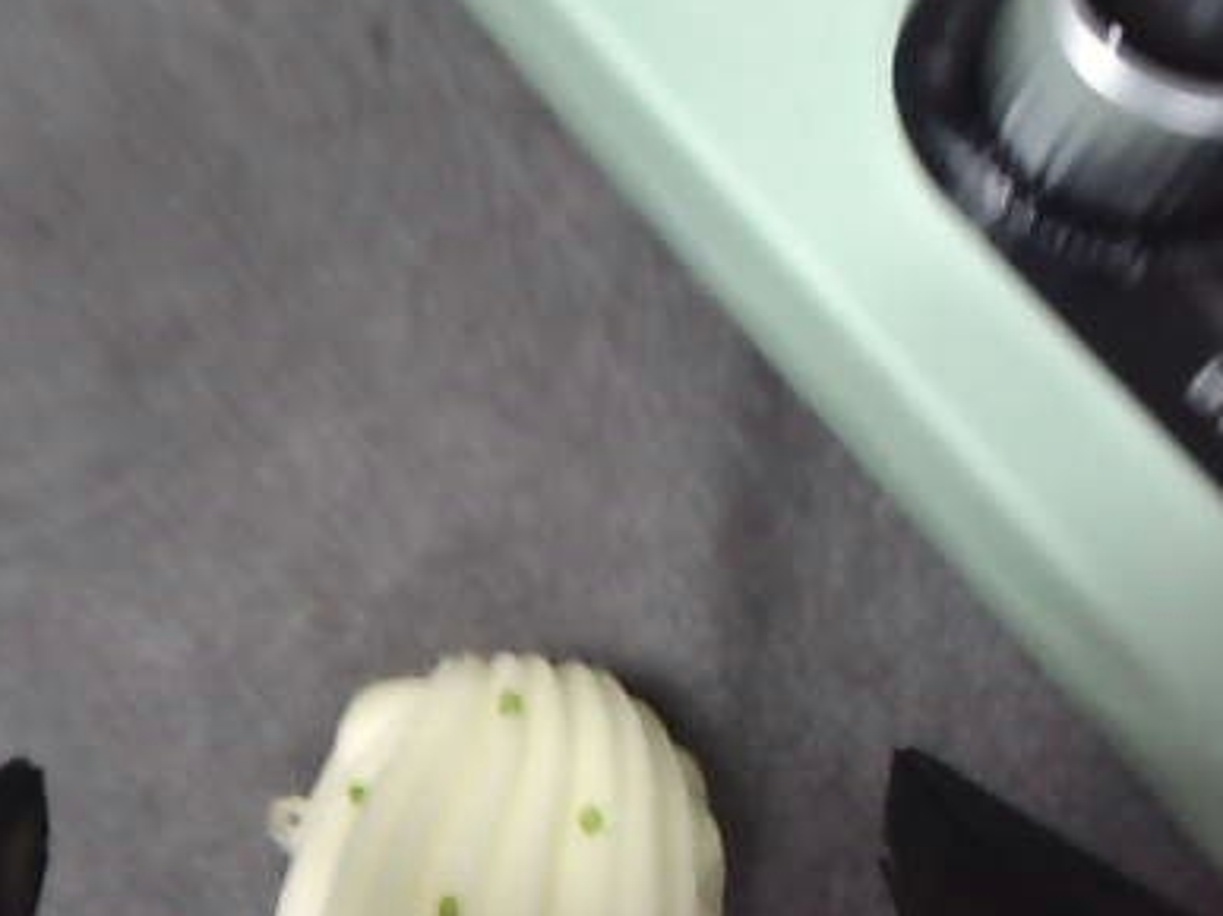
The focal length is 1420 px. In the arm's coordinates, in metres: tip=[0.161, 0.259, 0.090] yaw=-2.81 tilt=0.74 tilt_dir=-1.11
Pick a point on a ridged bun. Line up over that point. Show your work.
Ridged bun: pixel (504, 898)
Spot straight below the gripper: (511, 851)
Error right in the picture ~ -0.001 m
Error up in the picture ~ -0.005 m
Picture right, in the arm's axes = (cos(yaw), sin(yaw)) = (cos(-2.81), sin(-2.81)) = (-0.946, -0.326)
Picture up, in the arm's axes = (-sin(yaw), cos(yaw)) = (0.326, -0.946)
Move = error right * picture right + error up * picture up = -0.001 * (-0.946, -0.326) + (-0.005) * (0.326, -0.946) = (-0.001, 0.005) m
Target = tip + move = (0.161, 0.259) + (-0.001, 0.005) = (0.160, 0.264) m
Distance to move = sqrt((-0.001)**2 + 0.005**2) = 0.005 m
Lined up before moving (within 0.02 m)? 0.005 < 0.02, so yes
